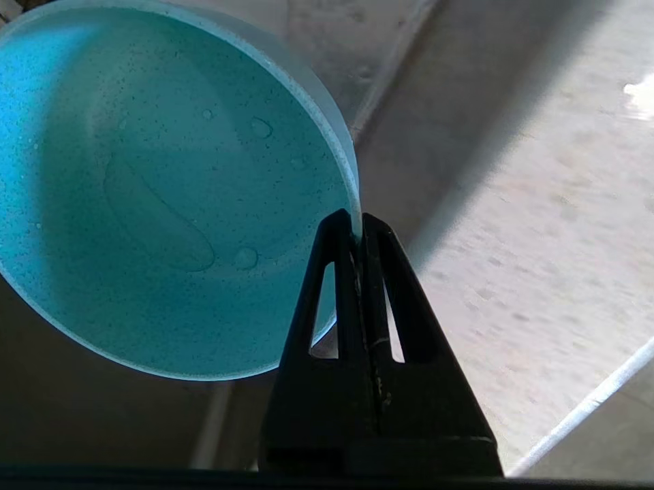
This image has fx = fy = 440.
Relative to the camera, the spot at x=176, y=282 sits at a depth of 18.9 cm.
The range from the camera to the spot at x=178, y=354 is 16.9 cm.
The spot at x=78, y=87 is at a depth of 14.9 cm.
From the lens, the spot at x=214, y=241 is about 18.9 cm away.
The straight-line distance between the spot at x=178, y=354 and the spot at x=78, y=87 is 10.4 cm.
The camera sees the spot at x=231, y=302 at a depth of 18.5 cm.
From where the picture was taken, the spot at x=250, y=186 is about 17.8 cm away.
